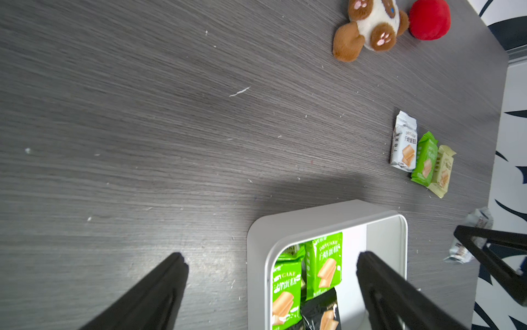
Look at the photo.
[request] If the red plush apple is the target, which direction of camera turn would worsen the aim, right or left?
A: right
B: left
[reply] B
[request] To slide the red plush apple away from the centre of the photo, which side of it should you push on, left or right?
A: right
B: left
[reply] B
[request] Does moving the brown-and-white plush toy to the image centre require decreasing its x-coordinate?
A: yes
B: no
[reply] A
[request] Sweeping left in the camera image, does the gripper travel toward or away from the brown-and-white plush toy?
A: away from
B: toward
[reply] A
